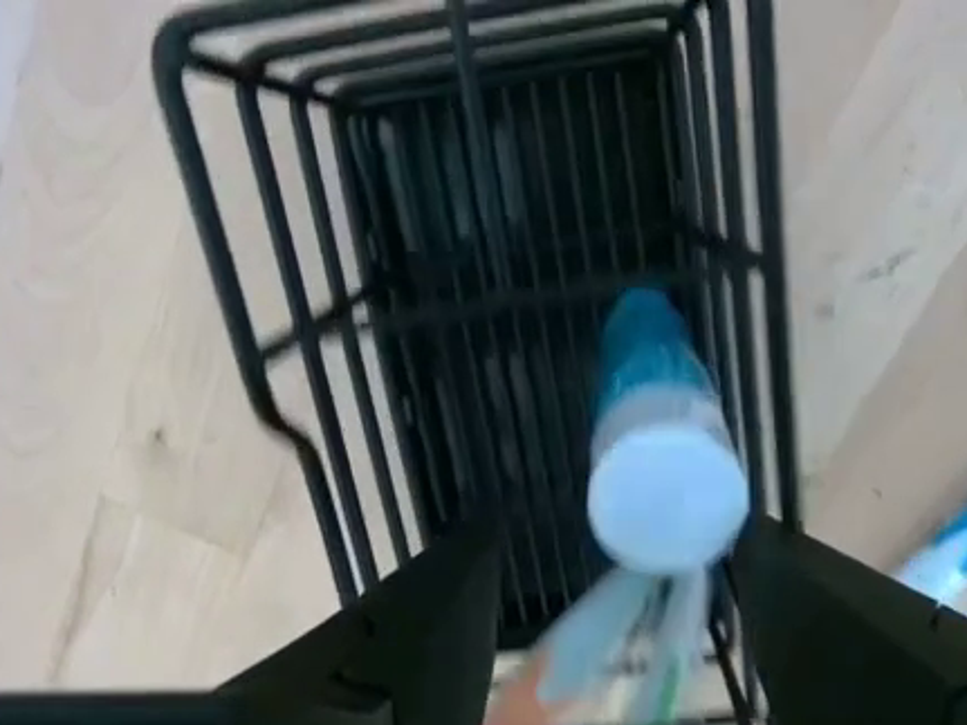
> gripper cam: up or down to line up with the white cap seen at (667, 497)?
Up.
> gripper cam: up or down to line up with the toothbrush seen at (941, 569)?
Down.
> if the hand moves 5.5 inches straight ahead, does it still fall short of the toothbrush seen at (941, 569)
(yes/no)
No.
> Which way is the toothbrush seen at (941, 569) from the fingertips, left or right, and how far? Measure in inches.
4 inches to the right.
> Find the depth of the white cap seen at (667, 497). Measure in inches.
4 inches.
